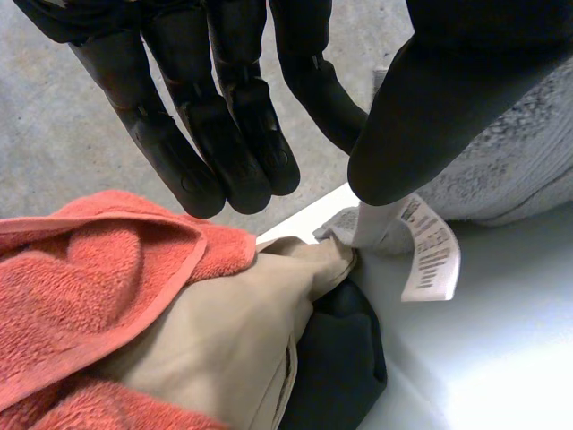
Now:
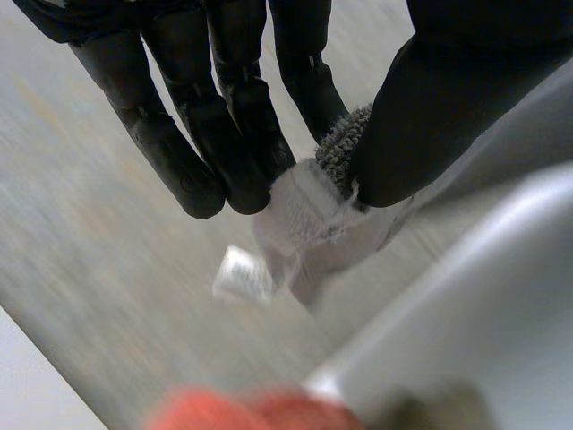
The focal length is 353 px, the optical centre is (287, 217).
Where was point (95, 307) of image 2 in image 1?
[12, 143]
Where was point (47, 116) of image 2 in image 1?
out of view
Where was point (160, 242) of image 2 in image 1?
[90, 89]
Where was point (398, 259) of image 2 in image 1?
[319, 151]
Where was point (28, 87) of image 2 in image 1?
out of view
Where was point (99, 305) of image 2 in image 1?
[17, 141]
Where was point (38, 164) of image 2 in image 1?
out of view
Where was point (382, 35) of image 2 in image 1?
out of view
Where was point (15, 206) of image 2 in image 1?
out of view
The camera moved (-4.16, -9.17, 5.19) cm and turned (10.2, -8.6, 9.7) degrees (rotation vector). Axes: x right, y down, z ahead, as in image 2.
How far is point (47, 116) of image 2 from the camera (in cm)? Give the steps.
Match in image 1: out of view, so can't triangulate
Estimated depth ≈ 58.0 cm
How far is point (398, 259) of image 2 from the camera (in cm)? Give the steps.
Match in image 1: (319, 151)
Lens distortion: small
With the camera's turn undone = (319, 151) rotated by (-10.2, 8.6, -9.7) degrees = (366, 205)
Disparity in y = 205 − 259 = -54 px
Pixels from centre = 205 − 217 = -12 px
Depth = (focal length × move down − pixels from centre × move ahead) / disparity = (353 × (-9.17) − (-12) × 5.19) / (-54) = (-3237.01 − (-62.28)) / (-54) = -3174.73 / (-54) = 58.8 cm
